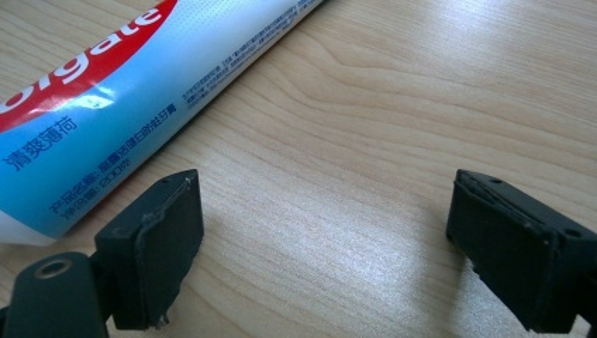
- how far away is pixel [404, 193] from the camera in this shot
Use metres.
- roughly 0.111 m
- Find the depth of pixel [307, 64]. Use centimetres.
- roughly 14.1 cm
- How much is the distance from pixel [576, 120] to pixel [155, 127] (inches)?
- roughly 6.4 in
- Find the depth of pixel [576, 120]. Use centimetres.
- roughly 12.5 cm
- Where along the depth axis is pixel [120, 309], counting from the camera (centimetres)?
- roughly 6.3 cm
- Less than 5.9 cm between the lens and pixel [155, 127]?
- no
